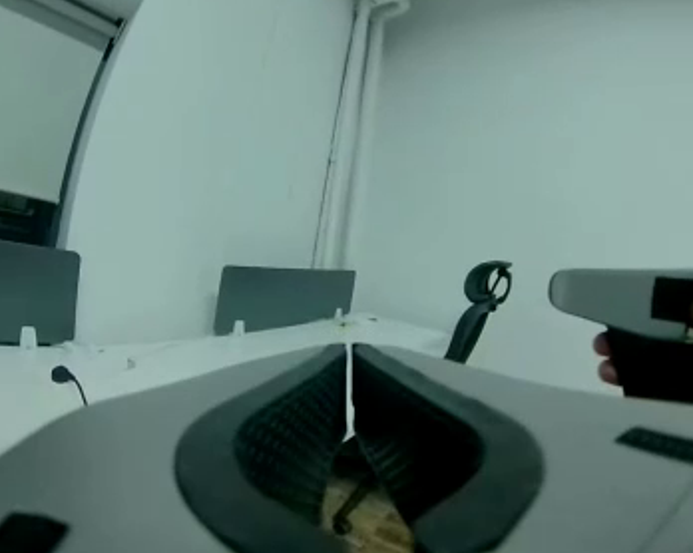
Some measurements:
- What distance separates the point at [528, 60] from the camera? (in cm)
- 125.6 centimeters
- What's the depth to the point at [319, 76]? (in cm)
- 129.5 centimeters
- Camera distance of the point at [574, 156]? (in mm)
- 1219 millimeters
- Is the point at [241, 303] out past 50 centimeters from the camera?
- yes
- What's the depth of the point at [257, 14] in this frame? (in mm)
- 910 millimeters
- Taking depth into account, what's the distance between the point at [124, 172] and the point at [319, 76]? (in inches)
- 41.7 inches
